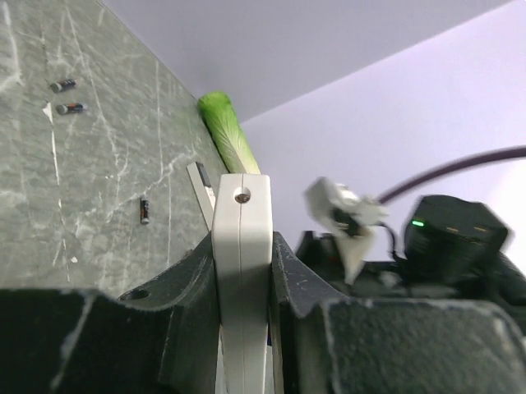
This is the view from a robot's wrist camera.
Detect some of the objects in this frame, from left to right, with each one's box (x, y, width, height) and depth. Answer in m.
black battery: [50, 79, 26, 15]; 0.359 m
black battery: [56, 103, 32, 12]; 0.367 m
black battery: [140, 195, 10, 30]; 0.428 m

